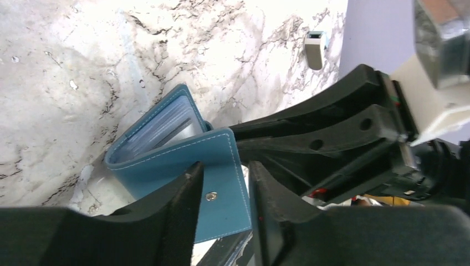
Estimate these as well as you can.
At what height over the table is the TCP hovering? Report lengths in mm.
Around 59 mm.
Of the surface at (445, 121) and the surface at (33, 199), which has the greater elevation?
The surface at (445, 121).
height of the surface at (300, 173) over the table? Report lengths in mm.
Around 89 mm.
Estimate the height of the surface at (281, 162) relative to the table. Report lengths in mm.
Around 75 mm.
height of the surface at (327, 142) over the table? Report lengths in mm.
Around 108 mm.
